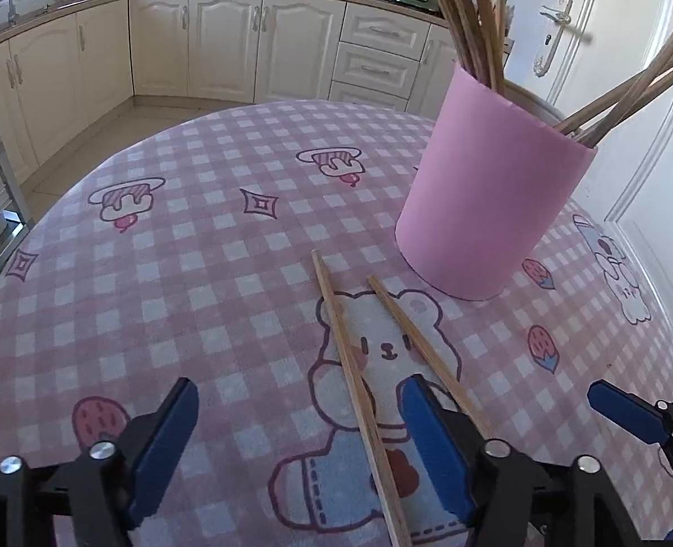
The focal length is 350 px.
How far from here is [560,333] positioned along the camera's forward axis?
0.621ft

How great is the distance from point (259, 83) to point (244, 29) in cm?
32.6

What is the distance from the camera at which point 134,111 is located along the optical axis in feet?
5.40

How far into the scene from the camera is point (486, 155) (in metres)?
0.13

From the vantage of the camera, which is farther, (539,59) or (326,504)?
(539,59)

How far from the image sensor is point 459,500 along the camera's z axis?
6.8cm

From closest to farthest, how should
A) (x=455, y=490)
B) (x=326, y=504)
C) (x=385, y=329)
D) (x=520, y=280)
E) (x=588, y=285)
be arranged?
(x=455, y=490), (x=326, y=504), (x=385, y=329), (x=520, y=280), (x=588, y=285)

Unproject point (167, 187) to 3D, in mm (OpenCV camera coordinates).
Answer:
(-108, -57, 200)

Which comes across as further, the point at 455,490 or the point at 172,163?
the point at 172,163

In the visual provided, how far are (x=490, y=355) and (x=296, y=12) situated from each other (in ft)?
5.74

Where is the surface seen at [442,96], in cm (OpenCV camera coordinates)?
(55.7, -89.8, 153.9)

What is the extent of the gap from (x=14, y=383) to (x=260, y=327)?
12.3 cm

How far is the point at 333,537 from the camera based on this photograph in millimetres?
98

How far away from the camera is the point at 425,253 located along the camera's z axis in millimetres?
184

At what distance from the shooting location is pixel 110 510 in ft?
0.14

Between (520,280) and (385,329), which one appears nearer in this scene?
(385,329)

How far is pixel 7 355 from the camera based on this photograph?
0.343 ft

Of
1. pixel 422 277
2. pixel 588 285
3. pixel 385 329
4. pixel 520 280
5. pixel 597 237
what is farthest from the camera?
pixel 597 237

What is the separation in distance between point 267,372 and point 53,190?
161.2 centimetres

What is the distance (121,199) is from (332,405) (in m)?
0.18

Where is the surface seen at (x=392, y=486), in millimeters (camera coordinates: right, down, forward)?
(23, 81, 113)

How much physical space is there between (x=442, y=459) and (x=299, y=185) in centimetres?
18.7

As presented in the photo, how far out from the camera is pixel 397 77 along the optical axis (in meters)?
1.51
